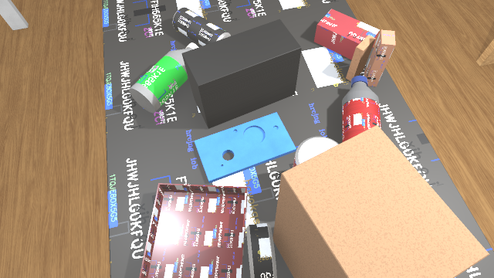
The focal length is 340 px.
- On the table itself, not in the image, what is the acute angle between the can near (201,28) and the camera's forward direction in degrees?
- 46°
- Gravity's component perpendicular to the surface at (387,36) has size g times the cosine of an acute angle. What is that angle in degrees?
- 0°
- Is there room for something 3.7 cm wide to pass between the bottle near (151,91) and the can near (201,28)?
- no
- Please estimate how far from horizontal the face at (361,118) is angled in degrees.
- 13°
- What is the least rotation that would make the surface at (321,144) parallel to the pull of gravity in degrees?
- 90°
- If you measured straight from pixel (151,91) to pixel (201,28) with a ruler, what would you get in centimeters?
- 18.7 cm
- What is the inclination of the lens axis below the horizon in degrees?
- 60°
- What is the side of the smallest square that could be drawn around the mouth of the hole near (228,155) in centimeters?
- 2.1 cm
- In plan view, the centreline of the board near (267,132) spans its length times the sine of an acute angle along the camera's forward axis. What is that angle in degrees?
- 21°
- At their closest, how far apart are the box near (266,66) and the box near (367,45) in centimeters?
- 11.3 cm
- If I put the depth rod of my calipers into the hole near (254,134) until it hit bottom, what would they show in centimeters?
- 0.5 cm
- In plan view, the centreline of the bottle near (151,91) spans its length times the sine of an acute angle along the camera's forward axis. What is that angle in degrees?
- 55°
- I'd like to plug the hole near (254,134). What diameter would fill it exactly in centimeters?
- 4.1 cm
